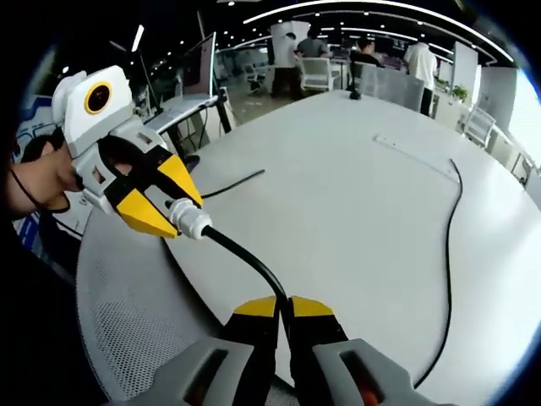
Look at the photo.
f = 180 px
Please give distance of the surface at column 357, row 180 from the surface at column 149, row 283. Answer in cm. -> 43.4 cm.
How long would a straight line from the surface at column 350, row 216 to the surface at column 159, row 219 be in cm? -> 27.9 cm.
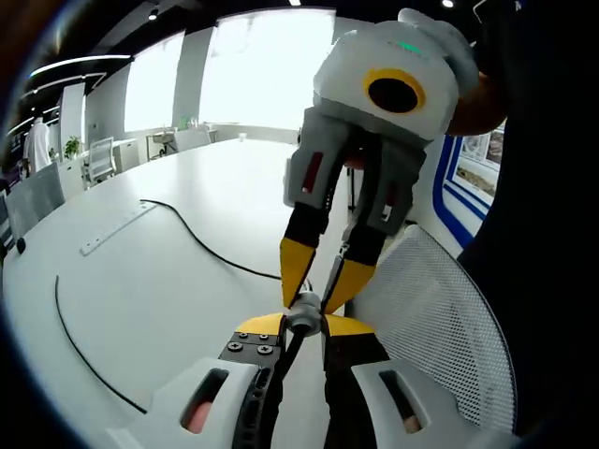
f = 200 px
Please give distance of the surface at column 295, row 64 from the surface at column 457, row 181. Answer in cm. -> 233.8 cm.
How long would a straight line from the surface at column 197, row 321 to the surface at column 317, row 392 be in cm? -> 19.1 cm.
